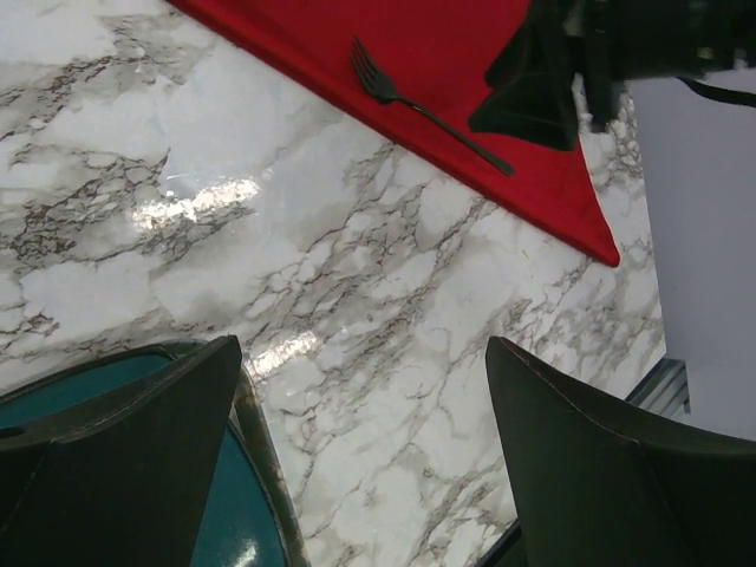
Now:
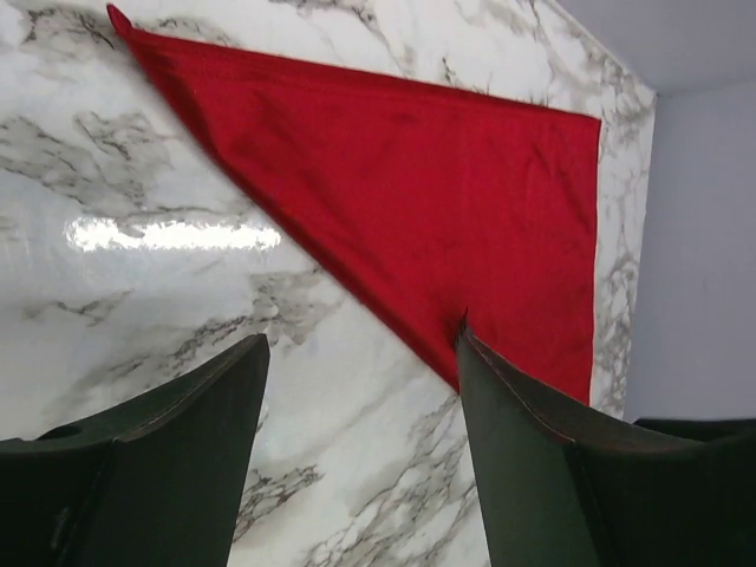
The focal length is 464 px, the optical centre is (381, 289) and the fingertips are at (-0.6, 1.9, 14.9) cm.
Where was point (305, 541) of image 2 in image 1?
[255, 268]
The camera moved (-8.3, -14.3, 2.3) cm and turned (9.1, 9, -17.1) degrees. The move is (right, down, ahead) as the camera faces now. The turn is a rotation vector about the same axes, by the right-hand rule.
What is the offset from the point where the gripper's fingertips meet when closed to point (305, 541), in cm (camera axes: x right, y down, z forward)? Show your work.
Same point in image 1: (255, 268)
Lens distortion: small
Corrected for the turn = (255, 268) rotated by (-9.1, -9, 17.1) degrees = (175, 292)
Shift in y = 292 − 541 = -249 px
Pixels from centre = 292 − 289 = 3 px
Depth = (focal length × move down − pixels from centre × move ahead) / shift = (464 × (-14.3) − 3 × 2.3) / (-249) = (-6635.2 − 6.9) / (-249) = -6642.1 / (-249) = 26.7 cm
Right of the camera ≈ -4.4 cm
Down from the camera ≈ 14.7 cm
Offset = (right, down, depth) − fingertips = (-4.4, 14.7, 26.7) − (-0.6, 1.9, 14.9) = (-3.8, 12.8, 11.8) cm
Would the fingertips close on that exact spot? no
